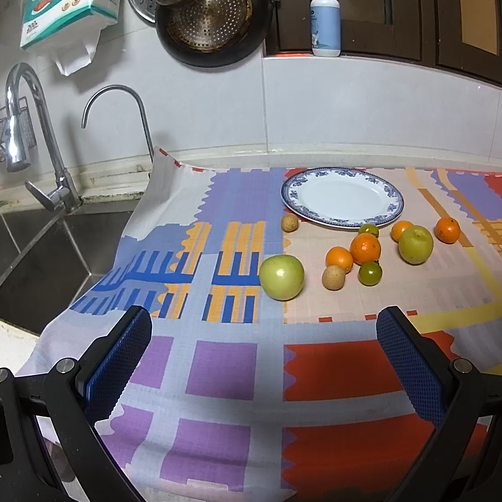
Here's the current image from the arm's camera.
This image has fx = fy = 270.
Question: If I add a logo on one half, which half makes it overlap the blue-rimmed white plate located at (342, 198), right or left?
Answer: right

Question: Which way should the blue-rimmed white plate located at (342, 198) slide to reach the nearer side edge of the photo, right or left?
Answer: right

